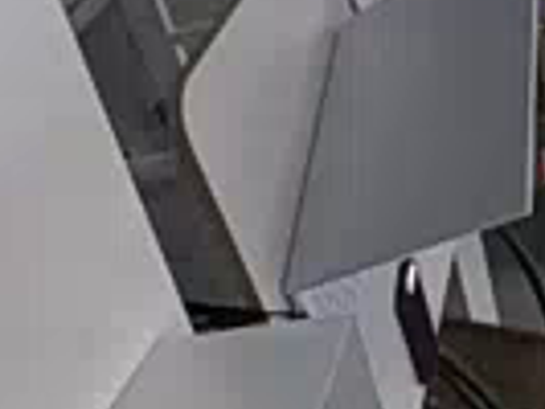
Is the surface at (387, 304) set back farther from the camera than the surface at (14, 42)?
yes
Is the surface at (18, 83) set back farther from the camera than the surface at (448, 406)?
no
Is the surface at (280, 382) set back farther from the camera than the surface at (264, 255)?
no
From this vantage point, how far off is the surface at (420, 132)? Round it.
0.79 metres
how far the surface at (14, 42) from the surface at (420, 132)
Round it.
0.52 metres
